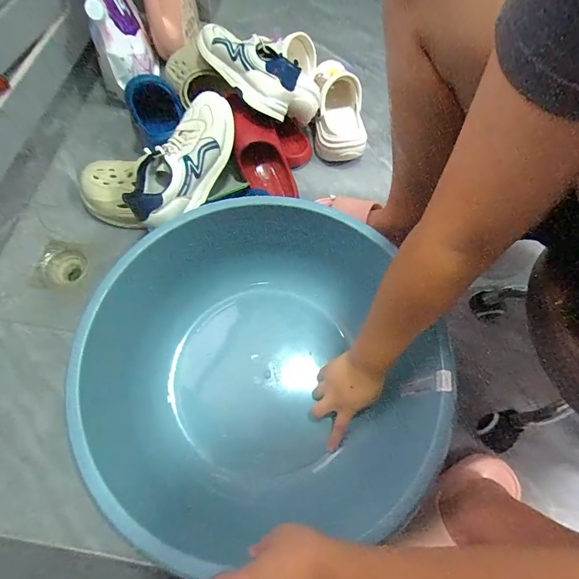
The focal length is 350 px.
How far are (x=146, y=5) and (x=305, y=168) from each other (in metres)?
0.63

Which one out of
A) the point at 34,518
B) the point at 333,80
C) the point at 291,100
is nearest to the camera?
the point at 34,518

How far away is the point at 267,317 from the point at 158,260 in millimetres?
210

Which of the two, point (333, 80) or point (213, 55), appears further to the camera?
point (333, 80)

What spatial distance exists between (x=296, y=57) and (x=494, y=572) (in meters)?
0.85

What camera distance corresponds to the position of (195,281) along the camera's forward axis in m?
0.55

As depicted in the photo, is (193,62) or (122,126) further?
(122,126)

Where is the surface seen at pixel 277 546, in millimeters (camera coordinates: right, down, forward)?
(-11, 244, 334)

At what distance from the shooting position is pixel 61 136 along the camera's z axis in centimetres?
78.7

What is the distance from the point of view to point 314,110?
2.311 feet

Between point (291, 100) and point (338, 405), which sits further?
point (291, 100)

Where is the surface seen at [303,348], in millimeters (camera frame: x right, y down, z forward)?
(25, 104, 623)

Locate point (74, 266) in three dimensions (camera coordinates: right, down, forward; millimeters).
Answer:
(-422, -45, 690)

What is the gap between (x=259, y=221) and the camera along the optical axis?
53.5cm

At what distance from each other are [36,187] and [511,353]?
91.7 cm

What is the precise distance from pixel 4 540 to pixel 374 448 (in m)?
0.53

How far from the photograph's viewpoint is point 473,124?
0.915 feet

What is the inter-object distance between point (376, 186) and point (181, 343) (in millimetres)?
509

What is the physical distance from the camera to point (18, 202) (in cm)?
66.9

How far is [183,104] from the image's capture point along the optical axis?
720mm

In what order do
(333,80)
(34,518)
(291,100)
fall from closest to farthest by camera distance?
(34,518), (291,100), (333,80)

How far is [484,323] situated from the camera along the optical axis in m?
0.57

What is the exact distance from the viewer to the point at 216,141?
1.925ft
